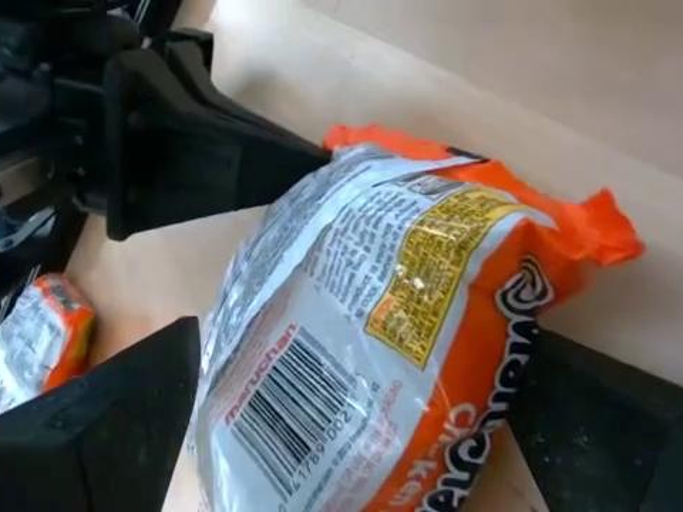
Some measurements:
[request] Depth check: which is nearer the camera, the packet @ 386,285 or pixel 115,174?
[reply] the packet @ 386,285
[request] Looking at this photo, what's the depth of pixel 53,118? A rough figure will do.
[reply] around 14 centimetres
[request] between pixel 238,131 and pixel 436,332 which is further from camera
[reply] pixel 238,131
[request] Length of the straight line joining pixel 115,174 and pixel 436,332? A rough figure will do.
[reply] around 12 centimetres
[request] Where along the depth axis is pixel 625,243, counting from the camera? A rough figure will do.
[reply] around 9 centimetres
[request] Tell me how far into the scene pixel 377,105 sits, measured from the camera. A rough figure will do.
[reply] around 15 centimetres
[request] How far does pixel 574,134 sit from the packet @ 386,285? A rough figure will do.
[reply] around 6 centimetres
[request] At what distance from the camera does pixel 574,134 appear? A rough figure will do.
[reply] around 11 centimetres
